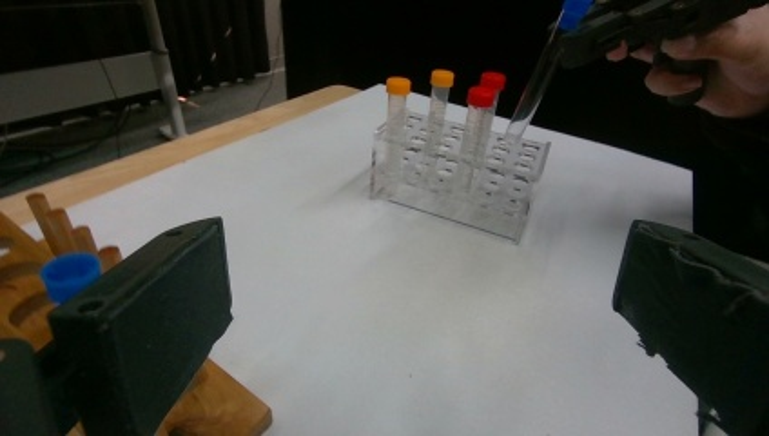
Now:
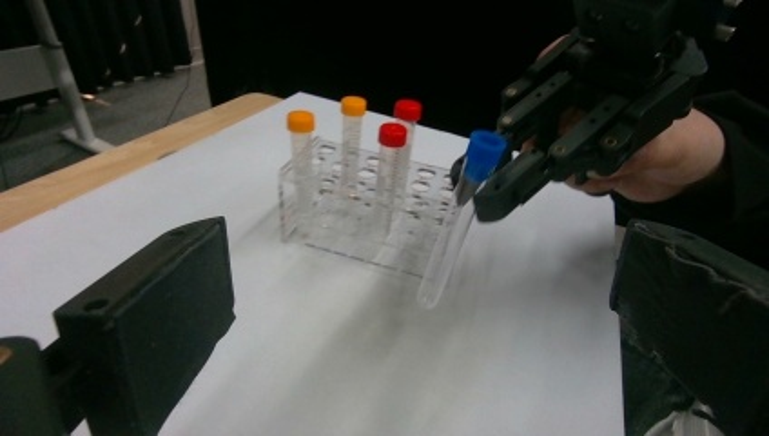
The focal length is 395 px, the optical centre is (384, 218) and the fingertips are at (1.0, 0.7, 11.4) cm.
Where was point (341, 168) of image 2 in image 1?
[427, 133]
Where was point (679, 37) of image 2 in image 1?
out of view
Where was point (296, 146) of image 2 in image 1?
[391, 110]
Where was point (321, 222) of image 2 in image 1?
[407, 182]
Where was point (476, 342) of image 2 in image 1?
[549, 290]
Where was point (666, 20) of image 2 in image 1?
out of view
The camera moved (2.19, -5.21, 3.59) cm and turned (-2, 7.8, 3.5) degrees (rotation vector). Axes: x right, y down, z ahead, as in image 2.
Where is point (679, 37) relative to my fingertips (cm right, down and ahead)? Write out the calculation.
Same point in image 1: out of view, so can't triangulate
Depth by eye ≈ 18.5 cm
Right of the camera ≈ 14.0 cm
Down from the camera ≈ -8.6 cm
Offset = (right, down, depth) - fingertips = (14.0, -8.6, 18.5) - (1.0, 0.7, 11.4) = (13.0, -9.3, 7.1) cm
Is that point where the fingertips would close? no
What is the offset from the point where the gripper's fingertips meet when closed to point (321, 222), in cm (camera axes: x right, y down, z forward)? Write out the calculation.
Same point in image 1: (407, 182)
Lens distortion: small
Without the rotation = (407, 182) rotated by (2, -7.8, -3.5) degrees = (350, 168)
Parallax in y = 168 - 222 = -54 px
Pixels from centre = 168 - 218 = -50 px
Depth = (focal length · move down - pixels from centre · move ahead) / parallax = (395 · (-5.21) - (-50) · 3.59) / (-54) = (-2057.95 - (-179.5)) / (-54) = -1878.45 / (-54) = 34.8 cm
Right of the camera = (x - centre x) · depth / focal length = (321 - 384) · 34.8 / 395 = -5.6 cm
Down from the camera = (y - centre y) · depth / focal length = (222 - 218) · 34.8 / 395 = 0.4 cm
Offset = (right, down, depth) - fingertips = (-5.6, 0.4, 34.8) - (1.0, 0.7, 11.4) = (-6.6, -0.3, 23.4) cm
Is that point where the fingertips would close? no
